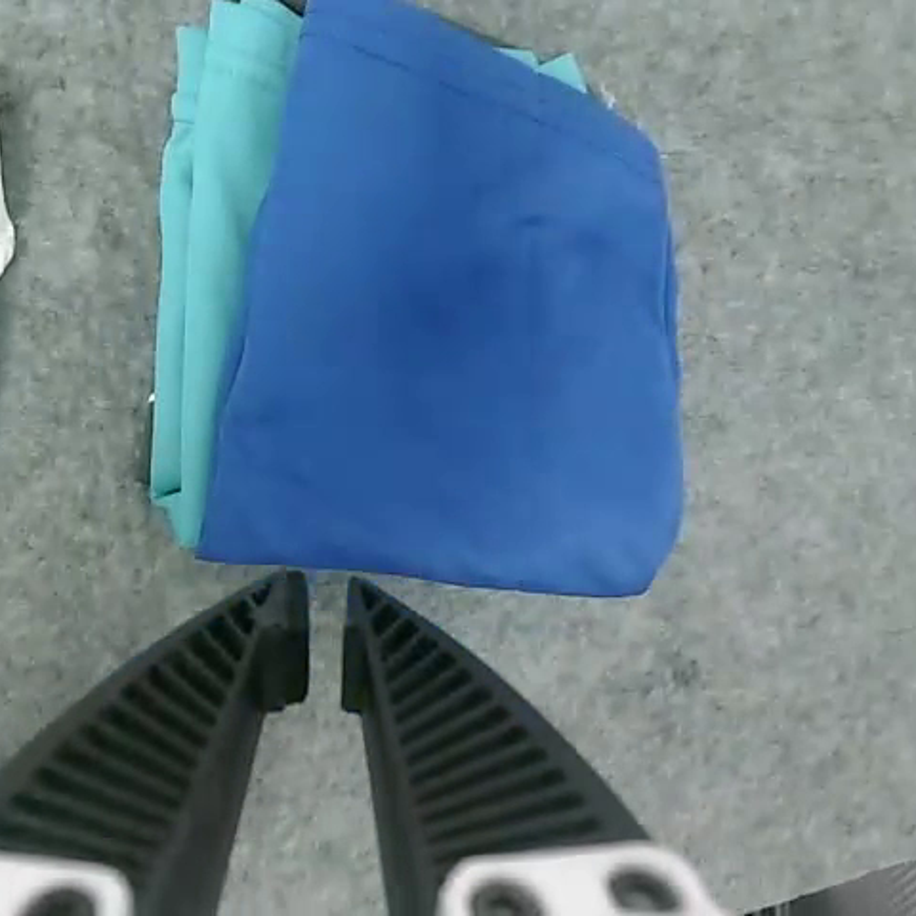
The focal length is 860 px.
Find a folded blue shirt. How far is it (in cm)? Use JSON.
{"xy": [455, 306], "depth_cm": 26.6}
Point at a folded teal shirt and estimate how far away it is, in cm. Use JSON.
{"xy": [193, 287], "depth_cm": 25.8}
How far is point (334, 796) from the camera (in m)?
0.30
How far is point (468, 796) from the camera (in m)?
0.09
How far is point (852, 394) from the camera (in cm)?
37.1
